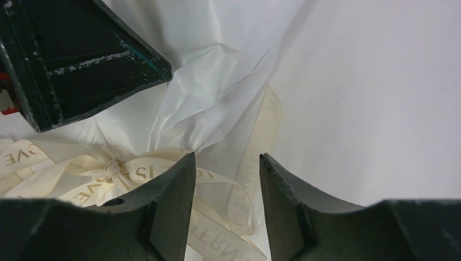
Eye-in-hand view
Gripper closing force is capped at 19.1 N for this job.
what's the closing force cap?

19.1 N

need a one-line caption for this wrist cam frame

Dark gripper fingers over a white surface with crumpled white sheeting, cream printed strips and a black angular object.

what depth is the point at column 98, row 174 at

162 millimetres

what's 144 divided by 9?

16

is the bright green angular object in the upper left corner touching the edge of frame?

It's black, not green, and yes, it runs out of frame.

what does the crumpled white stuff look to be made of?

It looks like thin, slightly see-through plastic or a similar film.

